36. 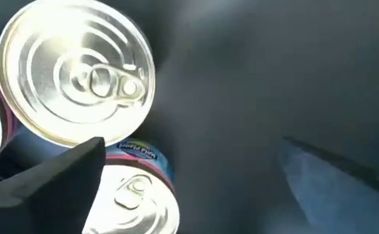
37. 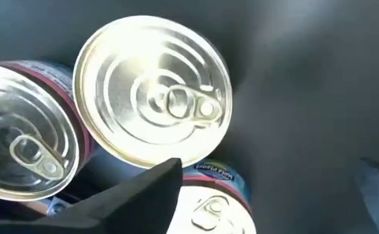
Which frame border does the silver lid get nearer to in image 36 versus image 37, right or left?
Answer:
Left
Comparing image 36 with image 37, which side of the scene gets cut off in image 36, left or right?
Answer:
Left
